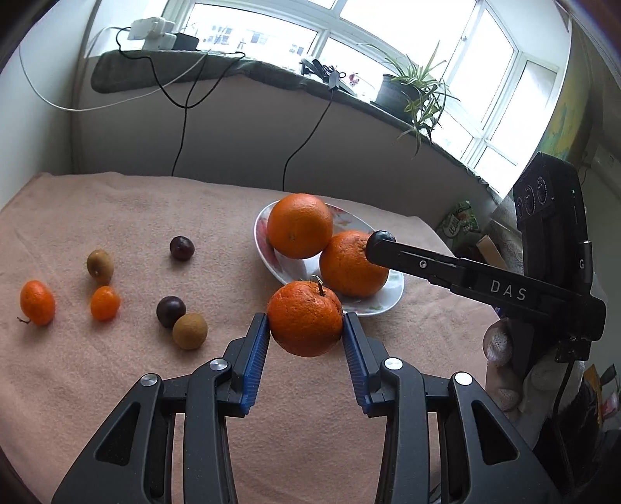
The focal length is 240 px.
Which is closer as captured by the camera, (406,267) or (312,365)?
(406,267)

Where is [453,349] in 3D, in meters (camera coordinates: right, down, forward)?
(0.185, 0.116, 0.242)

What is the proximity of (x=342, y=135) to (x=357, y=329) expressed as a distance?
0.49 m

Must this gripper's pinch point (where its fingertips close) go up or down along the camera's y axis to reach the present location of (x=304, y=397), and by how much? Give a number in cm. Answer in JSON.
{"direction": "down", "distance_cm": 6.9}

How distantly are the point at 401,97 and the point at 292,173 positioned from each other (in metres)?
0.37

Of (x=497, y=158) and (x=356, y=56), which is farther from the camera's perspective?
(x=497, y=158)

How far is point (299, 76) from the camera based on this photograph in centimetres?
36.4

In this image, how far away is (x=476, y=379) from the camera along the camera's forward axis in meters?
0.22

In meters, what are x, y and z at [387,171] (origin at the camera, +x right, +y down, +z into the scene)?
(0.221, -0.234, 0.591)

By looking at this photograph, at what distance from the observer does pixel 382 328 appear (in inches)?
9.18

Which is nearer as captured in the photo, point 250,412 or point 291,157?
point 250,412

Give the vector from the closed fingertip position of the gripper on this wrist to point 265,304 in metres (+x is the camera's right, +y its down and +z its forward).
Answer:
(-0.036, 0.008, 0.079)

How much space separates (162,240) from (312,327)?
192mm

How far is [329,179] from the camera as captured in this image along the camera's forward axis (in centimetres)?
55.2

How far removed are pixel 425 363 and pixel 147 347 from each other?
0.26 metres

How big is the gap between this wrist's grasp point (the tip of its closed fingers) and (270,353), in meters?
0.07

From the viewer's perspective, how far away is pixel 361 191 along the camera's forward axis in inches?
24.07

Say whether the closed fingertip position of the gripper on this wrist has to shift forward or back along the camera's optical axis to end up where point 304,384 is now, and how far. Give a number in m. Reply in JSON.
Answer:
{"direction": "forward", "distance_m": 0.033}

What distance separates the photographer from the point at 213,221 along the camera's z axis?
262 millimetres

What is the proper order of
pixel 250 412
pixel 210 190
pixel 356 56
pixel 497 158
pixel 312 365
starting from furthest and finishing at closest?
pixel 497 158
pixel 356 56
pixel 210 190
pixel 312 365
pixel 250 412

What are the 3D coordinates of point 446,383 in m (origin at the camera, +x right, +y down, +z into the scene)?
(0.051, 0.046, 0.067)

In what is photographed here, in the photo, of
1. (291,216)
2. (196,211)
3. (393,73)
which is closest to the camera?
(291,216)

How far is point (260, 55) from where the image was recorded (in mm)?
853

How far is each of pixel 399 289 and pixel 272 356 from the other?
0.513 ft

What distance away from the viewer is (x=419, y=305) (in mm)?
288

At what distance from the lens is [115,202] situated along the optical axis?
218 millimetres

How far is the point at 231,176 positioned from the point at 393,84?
0.49 meters
